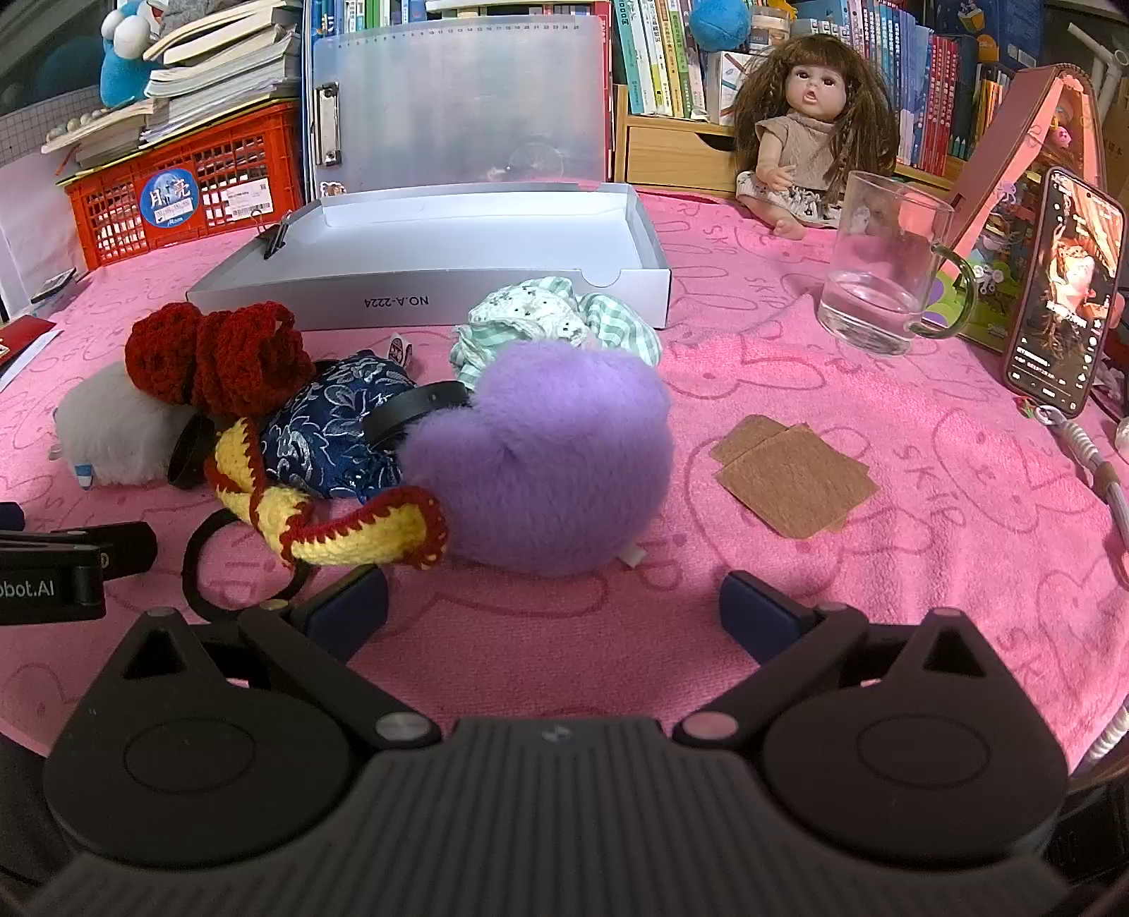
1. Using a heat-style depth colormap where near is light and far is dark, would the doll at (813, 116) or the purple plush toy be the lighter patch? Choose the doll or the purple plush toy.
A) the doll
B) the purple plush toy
B
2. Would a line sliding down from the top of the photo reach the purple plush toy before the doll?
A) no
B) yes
A
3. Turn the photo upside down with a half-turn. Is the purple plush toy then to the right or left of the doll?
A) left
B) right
B
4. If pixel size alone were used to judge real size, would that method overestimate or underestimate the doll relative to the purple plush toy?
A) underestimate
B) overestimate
A
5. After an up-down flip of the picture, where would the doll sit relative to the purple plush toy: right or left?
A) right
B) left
A
